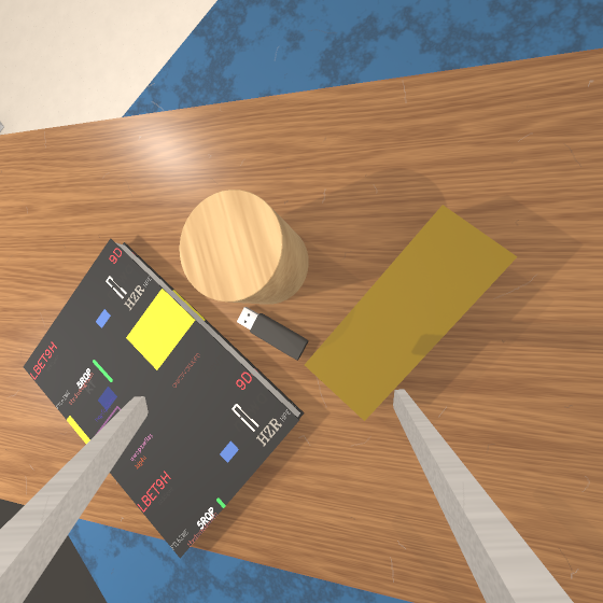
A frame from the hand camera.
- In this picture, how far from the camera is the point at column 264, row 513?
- 8.1 in.
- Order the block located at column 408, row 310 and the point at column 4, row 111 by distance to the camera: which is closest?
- The block located at column 408, row 310.
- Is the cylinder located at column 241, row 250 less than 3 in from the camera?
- No.
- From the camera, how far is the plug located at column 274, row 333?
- 7.8 in.
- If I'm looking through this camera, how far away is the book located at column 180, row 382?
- 8.2 in.
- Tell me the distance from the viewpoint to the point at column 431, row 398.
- 7.2 in.
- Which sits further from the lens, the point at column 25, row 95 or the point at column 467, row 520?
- The point at column 25, row 95.
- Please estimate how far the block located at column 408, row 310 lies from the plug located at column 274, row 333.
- 3.4 in.
